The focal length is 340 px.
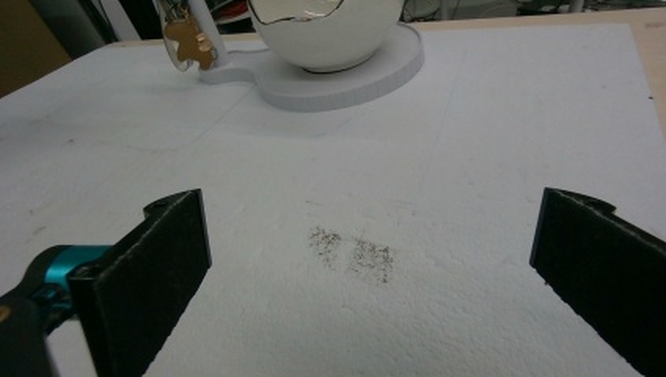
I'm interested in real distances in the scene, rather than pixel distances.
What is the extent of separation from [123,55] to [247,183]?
48.3cm

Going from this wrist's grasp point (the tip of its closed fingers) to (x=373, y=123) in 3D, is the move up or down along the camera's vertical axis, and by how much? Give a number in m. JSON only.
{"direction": "up", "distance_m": 0.059}

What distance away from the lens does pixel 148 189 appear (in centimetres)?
26.3

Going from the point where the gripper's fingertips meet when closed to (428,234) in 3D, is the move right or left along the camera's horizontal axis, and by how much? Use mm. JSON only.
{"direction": "right", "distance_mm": 42}

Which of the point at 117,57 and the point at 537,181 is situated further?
the point at 117,57

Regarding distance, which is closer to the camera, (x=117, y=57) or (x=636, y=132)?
(x=636, y=132)

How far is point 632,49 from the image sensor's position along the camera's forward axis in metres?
0.266

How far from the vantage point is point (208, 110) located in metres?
0.341

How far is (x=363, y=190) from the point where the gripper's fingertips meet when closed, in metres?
0.102

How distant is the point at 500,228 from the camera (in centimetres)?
17.4

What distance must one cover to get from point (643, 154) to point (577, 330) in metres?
0.121

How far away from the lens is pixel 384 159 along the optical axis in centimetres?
23.1

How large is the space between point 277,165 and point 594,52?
27.0 centimetres

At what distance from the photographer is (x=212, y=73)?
1.257 feet

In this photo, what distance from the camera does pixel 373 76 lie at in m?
0.291

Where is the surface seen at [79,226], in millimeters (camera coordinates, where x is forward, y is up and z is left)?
(247, -28, 185)

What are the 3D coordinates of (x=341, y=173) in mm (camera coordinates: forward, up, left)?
(230, 11, -7)

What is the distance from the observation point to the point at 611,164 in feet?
0.620

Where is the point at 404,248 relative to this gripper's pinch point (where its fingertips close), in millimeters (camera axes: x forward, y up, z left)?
(65, -23, -29)

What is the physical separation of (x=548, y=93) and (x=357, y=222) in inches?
6.91

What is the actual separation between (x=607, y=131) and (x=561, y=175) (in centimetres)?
5.1

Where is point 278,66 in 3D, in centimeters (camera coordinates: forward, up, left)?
(34.6, 12.5, 5.4)

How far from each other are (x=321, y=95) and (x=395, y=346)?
20.8cm

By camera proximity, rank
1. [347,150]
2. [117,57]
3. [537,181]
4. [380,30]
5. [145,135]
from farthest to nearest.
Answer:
[117,57], [145,135], [380,30], [347,150], [537,181]

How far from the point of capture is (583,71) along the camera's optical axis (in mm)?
257

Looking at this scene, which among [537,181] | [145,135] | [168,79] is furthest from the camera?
[168,79]
